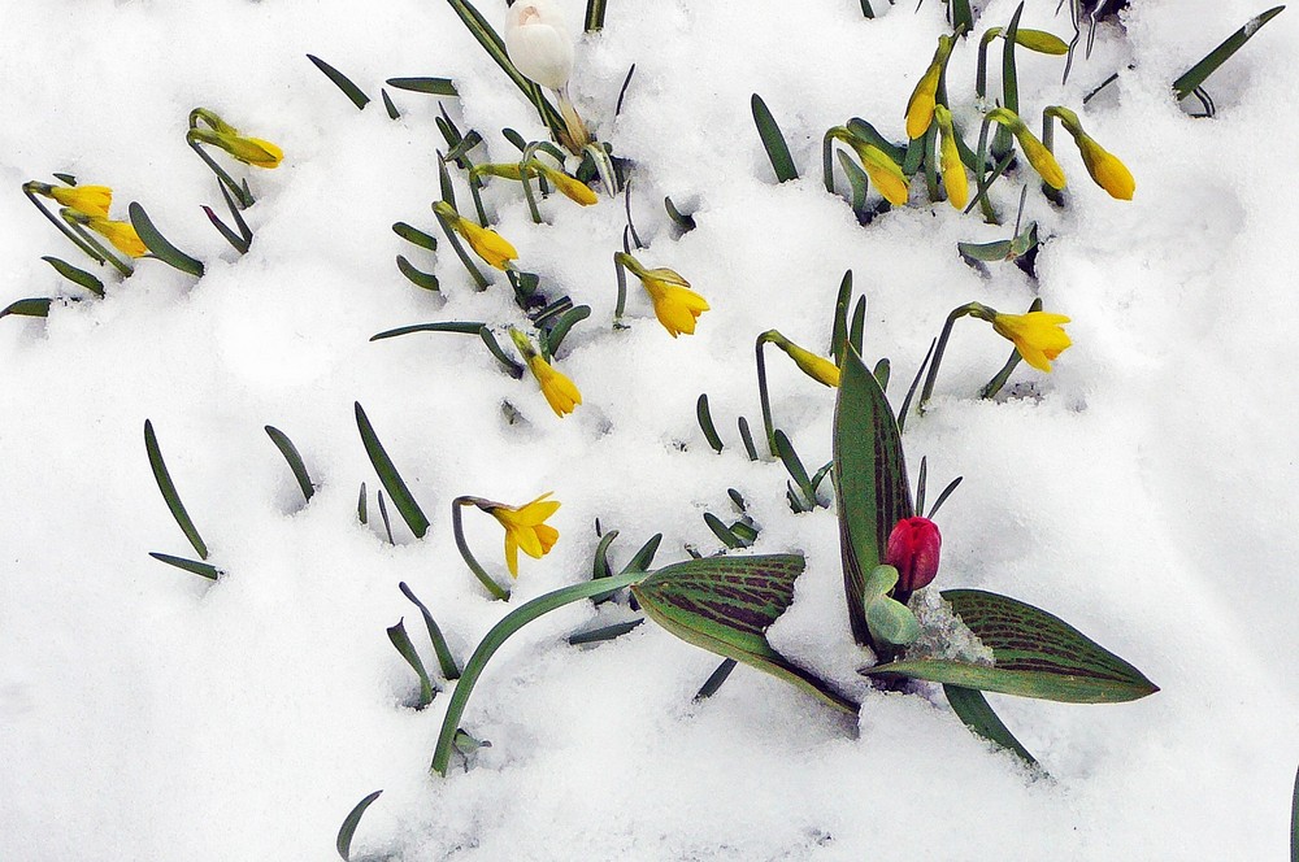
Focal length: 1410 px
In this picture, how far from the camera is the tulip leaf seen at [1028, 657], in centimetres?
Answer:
About 55.2 centimetres from the camera.
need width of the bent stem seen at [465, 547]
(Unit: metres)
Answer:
Maybe 0.004 metres.
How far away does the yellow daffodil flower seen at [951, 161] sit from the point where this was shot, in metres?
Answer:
Roughly 0.618 metres.
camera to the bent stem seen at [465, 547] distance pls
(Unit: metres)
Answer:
I'd estimate 0.625 metres.
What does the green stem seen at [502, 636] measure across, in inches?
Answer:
0.3 inches, roughly.
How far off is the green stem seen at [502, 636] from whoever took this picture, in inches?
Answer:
Somewhere near 22.7 inches.
